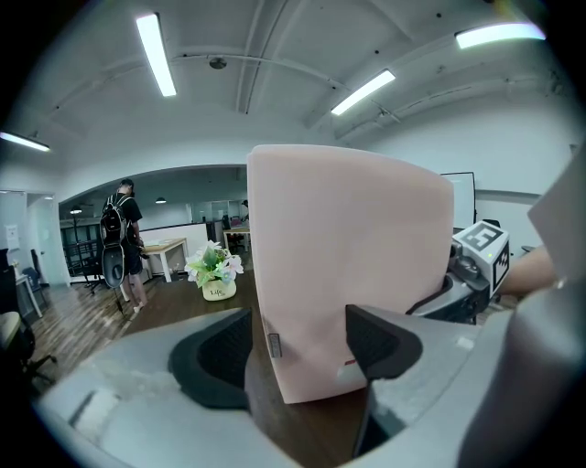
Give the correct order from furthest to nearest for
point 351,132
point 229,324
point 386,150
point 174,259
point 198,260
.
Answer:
point 351,132 > point 386,150 > point 174,259 > point 198,260 > point 229,324

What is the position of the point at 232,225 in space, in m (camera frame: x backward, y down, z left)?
(-4.447, -0.475, 2.223)

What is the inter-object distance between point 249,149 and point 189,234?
6.790 feet

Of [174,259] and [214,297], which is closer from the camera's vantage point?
[214,297]

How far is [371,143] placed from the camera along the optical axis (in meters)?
2.664

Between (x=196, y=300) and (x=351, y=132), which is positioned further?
(x=351, y=132)

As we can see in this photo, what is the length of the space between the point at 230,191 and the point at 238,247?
2.250 m

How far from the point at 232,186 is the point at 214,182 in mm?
667

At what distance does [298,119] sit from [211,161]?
2.229 m

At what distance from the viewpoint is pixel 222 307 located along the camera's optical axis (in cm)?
39.1

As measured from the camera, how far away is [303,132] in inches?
111.55

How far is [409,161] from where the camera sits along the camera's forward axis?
79.70 inches

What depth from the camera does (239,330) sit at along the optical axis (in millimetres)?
88

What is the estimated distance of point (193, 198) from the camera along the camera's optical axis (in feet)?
13.841

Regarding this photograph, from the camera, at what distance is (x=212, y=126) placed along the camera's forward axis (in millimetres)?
2067

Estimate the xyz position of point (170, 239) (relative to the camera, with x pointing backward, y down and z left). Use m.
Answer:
(-1.926, 0.012, 2.214)

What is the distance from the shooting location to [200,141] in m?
2.040

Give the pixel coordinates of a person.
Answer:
[124, 242]
